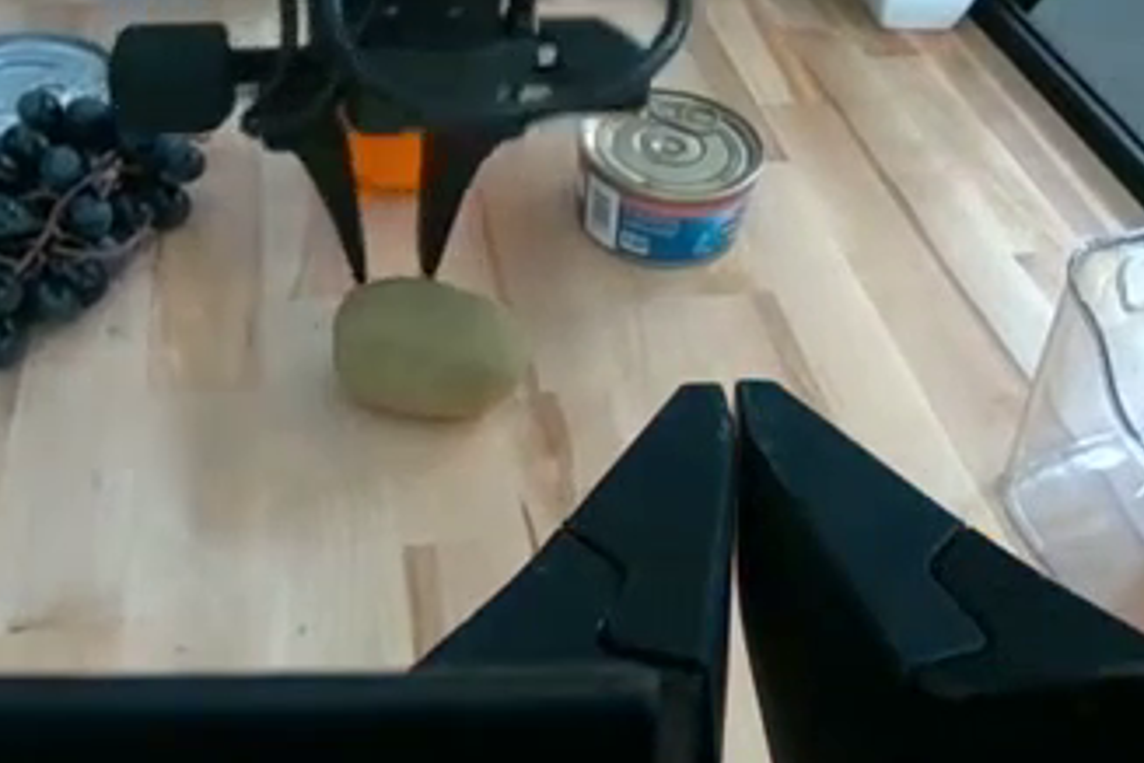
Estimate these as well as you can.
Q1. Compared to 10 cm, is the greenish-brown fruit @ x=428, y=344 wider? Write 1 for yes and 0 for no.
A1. 0

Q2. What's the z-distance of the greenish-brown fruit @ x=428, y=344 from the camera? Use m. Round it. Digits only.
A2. 0.42

